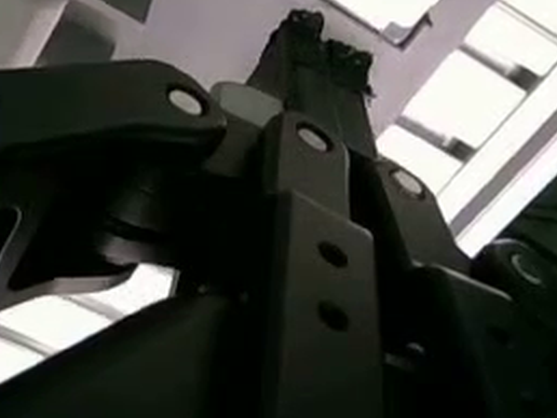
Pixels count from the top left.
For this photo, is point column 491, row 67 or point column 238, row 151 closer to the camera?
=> point column 238, row 151
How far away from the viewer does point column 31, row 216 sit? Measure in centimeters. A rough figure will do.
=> 10 centimetres
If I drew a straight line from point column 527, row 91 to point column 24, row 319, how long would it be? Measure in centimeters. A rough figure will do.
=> 25 centimetres
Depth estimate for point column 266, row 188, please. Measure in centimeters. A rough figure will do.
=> 11 centimetres
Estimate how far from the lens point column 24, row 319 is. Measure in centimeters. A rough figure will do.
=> 41 centimetres
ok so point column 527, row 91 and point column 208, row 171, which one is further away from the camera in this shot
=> point column 527, row 91
